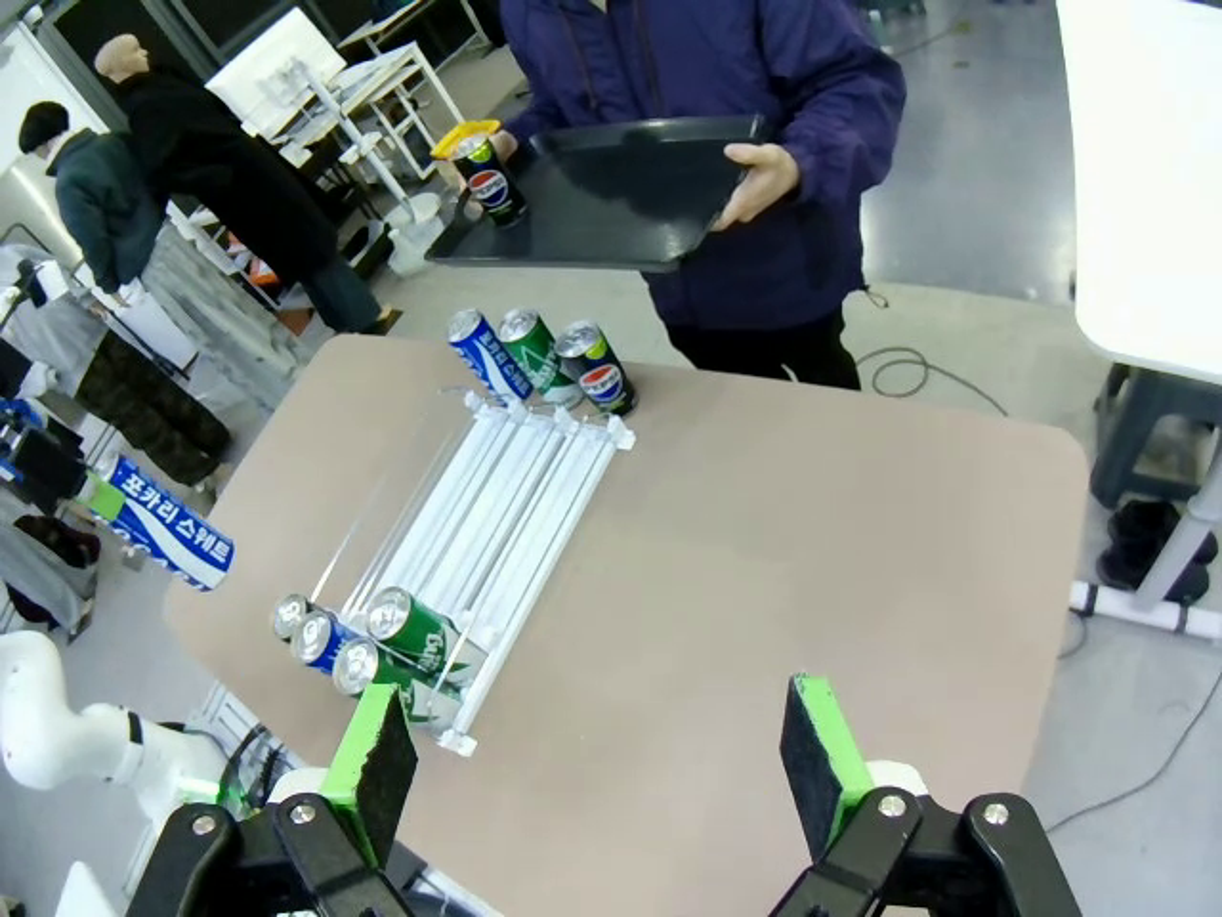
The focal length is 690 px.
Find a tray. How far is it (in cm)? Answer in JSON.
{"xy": [625, 195], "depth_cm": 65.6}
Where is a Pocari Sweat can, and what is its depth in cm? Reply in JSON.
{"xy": [128, 501], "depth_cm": 41.6}
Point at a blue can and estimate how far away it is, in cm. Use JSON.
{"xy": [472, 335], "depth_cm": 77.5}
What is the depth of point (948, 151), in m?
2.147
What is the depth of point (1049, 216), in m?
1.823
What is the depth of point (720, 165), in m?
0.620
